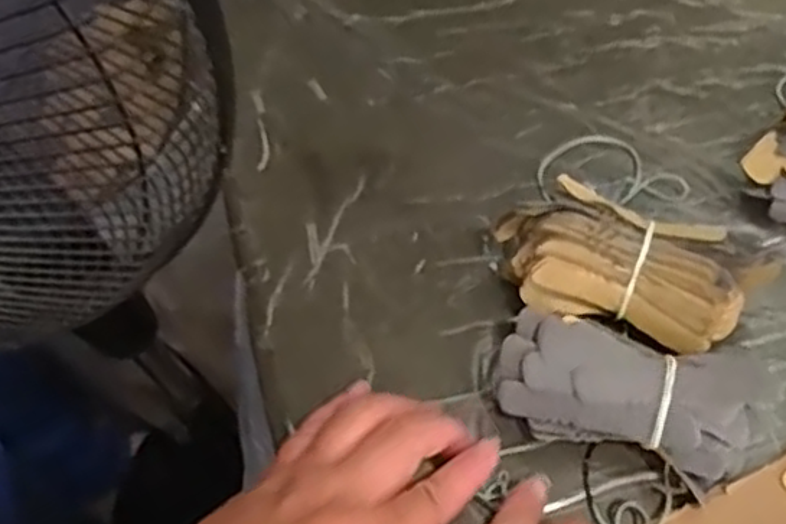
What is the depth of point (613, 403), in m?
0.382
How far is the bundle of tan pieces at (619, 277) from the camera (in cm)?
43.3
